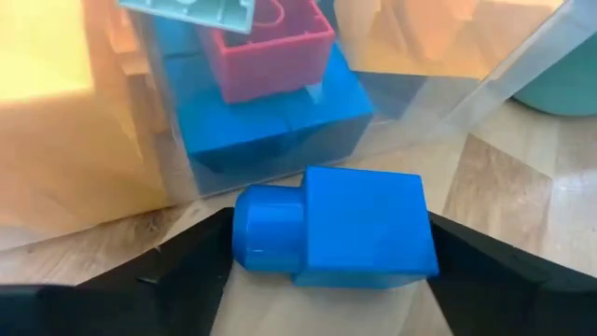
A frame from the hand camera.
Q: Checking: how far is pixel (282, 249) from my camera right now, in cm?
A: Close to 8.2 cm.
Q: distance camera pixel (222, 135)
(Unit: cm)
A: Looks like 8.4 cm.
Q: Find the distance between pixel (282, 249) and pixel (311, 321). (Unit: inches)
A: Somewhere around 1.4 in.
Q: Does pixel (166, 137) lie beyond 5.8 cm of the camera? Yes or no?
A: Yes.
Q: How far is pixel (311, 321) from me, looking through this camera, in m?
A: Maybe 0.100 m.
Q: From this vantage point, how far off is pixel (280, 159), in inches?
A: It's roughly 4.2 in from the lens.
